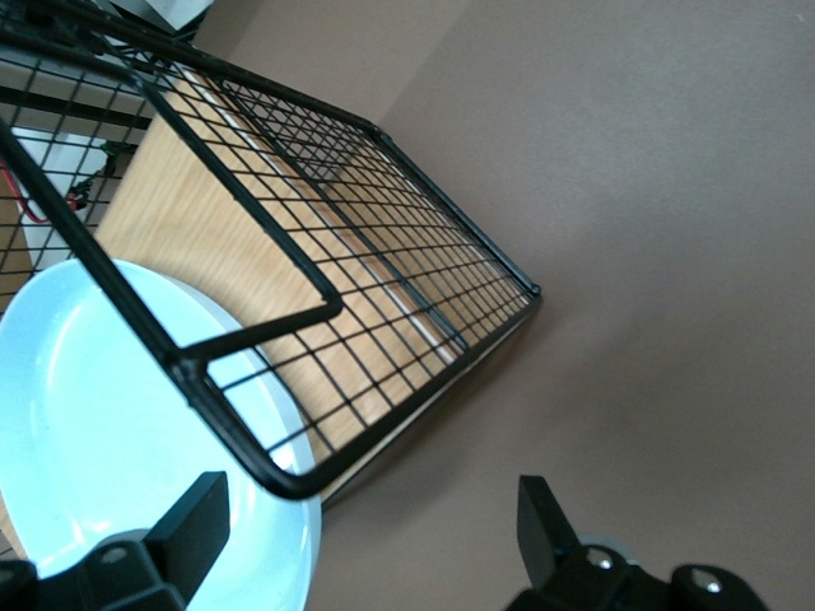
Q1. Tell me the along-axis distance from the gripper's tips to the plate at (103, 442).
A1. approx. 6.5 cm

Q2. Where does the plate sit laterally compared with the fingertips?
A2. left by 13.2 cm

